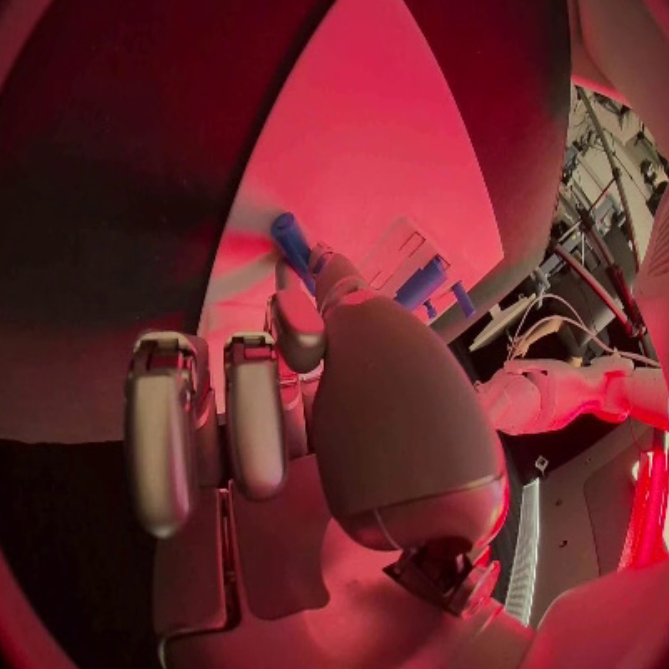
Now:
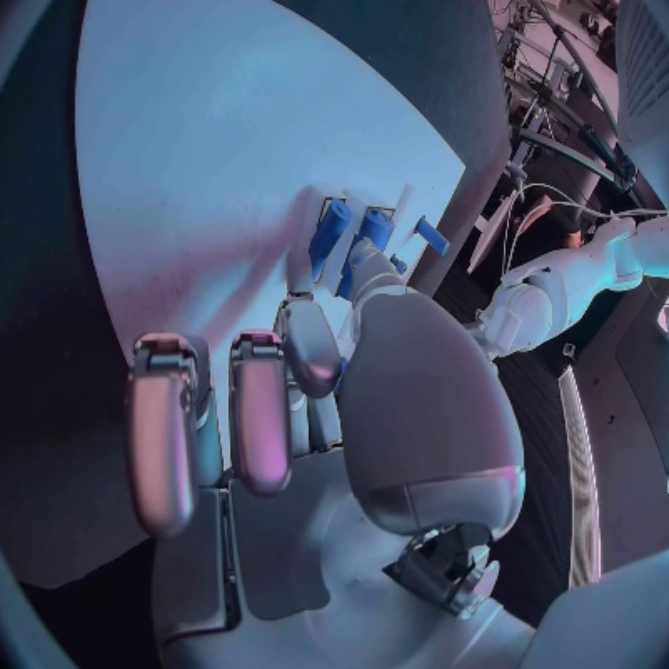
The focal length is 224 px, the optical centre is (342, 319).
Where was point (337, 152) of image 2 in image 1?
[431, 201]
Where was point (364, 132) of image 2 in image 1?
[451, 196]
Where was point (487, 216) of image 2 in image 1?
[503, 306]
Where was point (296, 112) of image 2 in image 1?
[421, 159]
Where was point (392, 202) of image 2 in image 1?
[446, 257]
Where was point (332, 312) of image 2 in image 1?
hidden
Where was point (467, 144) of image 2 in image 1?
[512, 238]
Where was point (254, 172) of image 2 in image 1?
[380, 183]
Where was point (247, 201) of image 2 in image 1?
[366, 200]
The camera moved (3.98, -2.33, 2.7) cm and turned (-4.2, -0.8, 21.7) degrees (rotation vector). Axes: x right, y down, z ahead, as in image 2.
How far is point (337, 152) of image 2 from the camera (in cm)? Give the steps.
Match in image 1: (431, 201)
Lens distortion: too large to triangulate
Estimated depth ≈ 12.4 cm
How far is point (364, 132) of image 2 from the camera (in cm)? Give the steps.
Match in image 1: (451, 196)
Lens distortion: too large to triangulate
Estimated depth ≈ 12.8 cm
